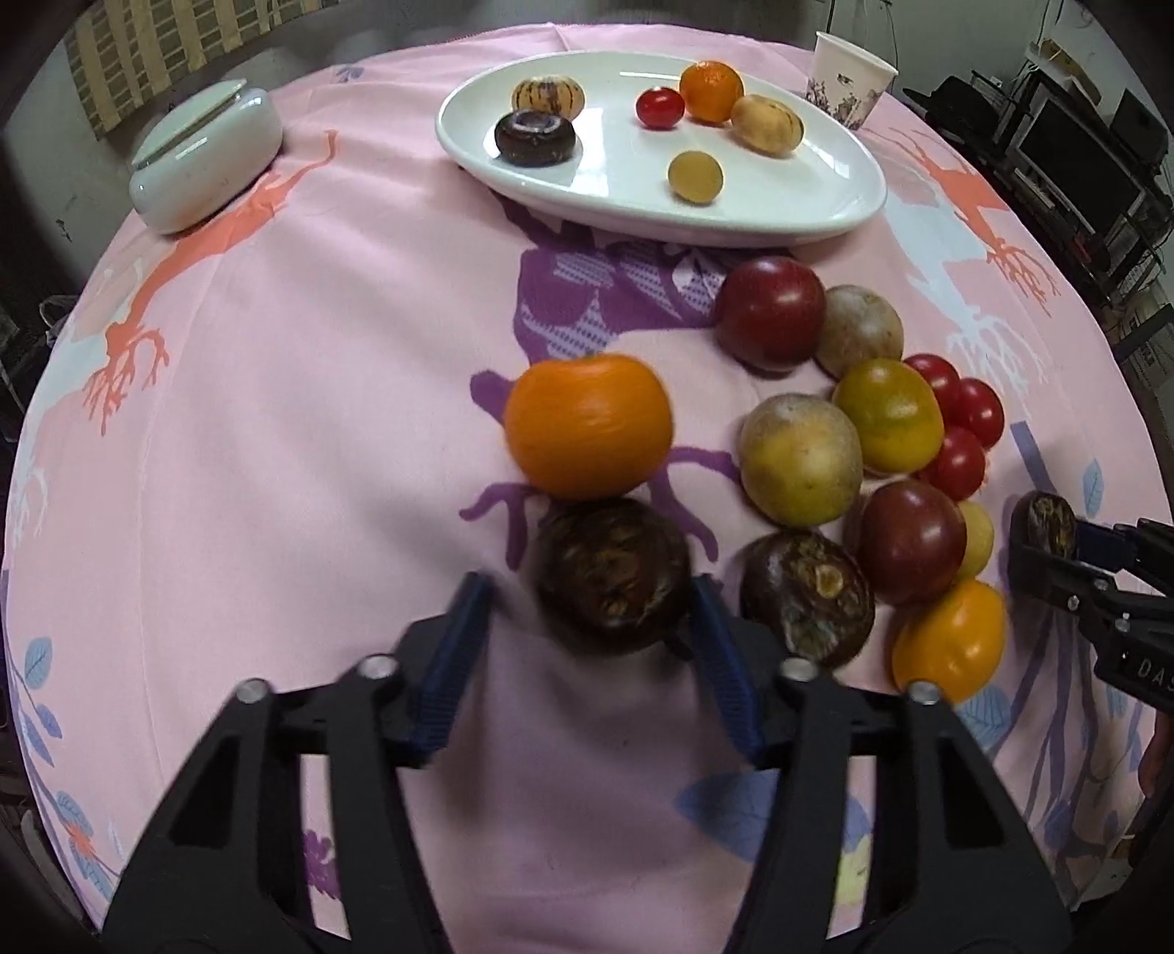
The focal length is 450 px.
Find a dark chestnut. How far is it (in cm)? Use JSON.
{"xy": [613, 577], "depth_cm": 10.3}
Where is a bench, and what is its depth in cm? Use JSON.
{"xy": [294, 441], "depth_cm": 13.8}
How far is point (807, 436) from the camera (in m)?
0.115
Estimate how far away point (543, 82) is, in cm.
18.4
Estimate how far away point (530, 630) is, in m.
0.120
